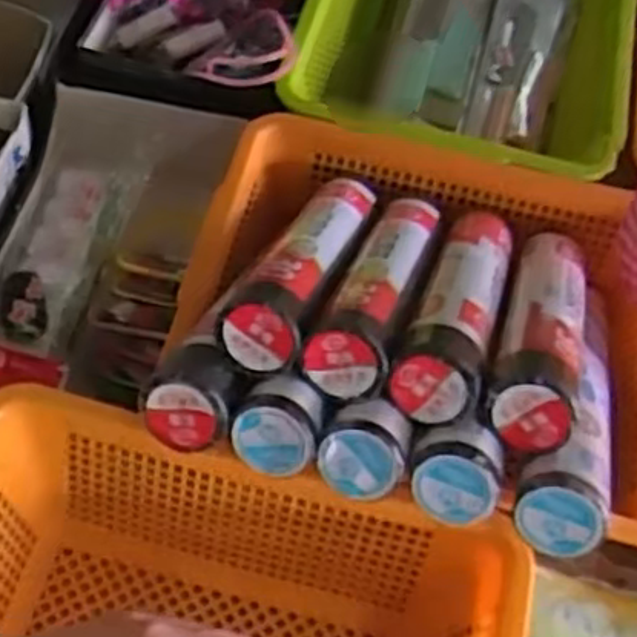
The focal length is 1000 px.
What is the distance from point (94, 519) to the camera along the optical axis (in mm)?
724

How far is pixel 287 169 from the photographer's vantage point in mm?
832

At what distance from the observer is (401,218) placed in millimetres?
771

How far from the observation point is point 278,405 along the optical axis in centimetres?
59.9

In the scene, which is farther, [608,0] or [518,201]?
[608,0]

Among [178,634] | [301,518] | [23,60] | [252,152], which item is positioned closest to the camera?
[178,634]

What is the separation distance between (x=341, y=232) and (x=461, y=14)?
388mm

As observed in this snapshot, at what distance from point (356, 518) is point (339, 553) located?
0.136ft

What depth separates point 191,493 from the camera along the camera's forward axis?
0.686 metres

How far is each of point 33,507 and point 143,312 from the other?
179 millimetres

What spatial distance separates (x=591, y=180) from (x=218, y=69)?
319mm

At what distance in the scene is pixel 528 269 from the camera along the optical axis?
2.534 feet

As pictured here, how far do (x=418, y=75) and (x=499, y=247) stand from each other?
0.353m

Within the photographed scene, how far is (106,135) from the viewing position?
861mm

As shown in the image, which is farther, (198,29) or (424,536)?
(198,29)

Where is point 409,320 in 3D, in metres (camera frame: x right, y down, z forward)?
(0.058, 0.001, 0.652)

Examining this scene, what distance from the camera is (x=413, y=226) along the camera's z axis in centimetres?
75.8

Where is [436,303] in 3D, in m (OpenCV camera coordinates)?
(0.077, -0.010, 0.659)

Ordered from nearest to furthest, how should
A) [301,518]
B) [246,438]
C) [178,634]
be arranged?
[178,634] → [246,438] → [301,518]

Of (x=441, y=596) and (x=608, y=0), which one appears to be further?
(x=608, y=0)

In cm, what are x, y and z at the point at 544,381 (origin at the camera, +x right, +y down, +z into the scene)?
(13.0, 3.6, 59.2)

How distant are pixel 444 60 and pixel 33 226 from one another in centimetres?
45.8

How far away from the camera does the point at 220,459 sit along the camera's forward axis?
2.120 ft
